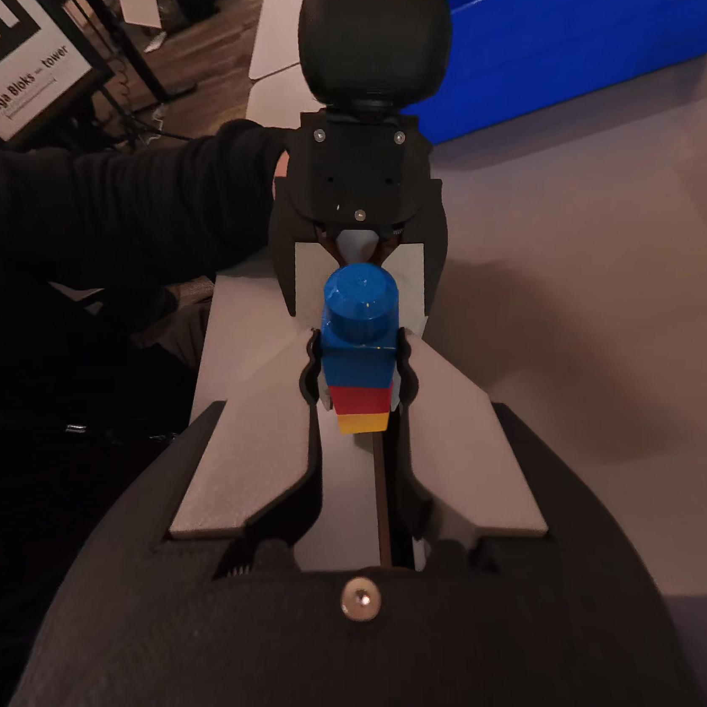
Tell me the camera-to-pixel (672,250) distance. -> About 23.2 centimetres.
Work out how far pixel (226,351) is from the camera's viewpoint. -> About 31.2 centimetres.
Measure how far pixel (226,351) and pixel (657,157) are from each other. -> About 38.8 centimetres.
